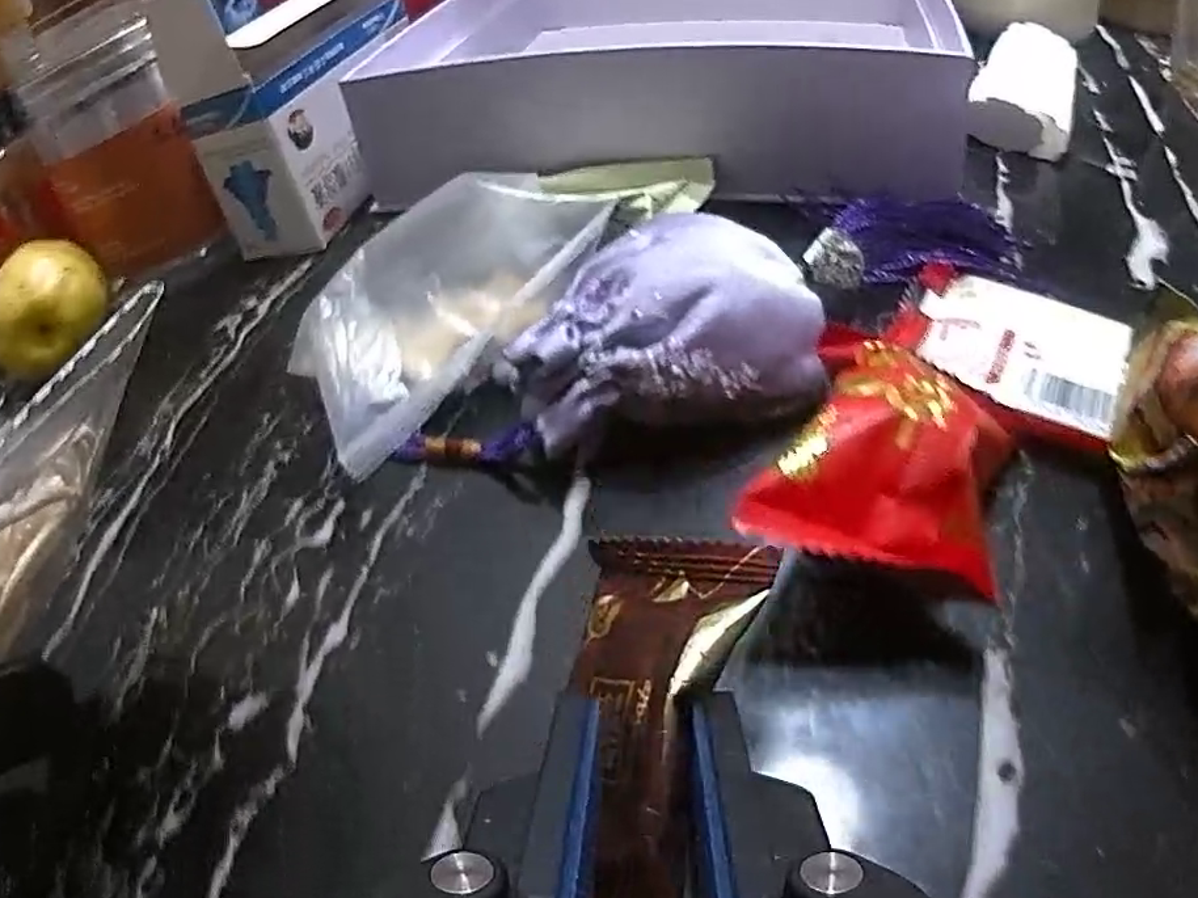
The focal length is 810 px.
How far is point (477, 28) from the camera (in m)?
0.348
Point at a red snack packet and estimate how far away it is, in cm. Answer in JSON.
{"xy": [886, 473], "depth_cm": 14.2}
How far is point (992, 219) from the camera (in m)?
0.239
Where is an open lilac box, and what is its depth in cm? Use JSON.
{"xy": [663, 93], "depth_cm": 24.0}
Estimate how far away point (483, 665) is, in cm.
16.0
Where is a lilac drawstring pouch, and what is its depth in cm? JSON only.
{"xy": [690, 355], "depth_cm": 17.3}
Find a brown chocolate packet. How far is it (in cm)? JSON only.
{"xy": [637, 696], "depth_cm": 11.7}
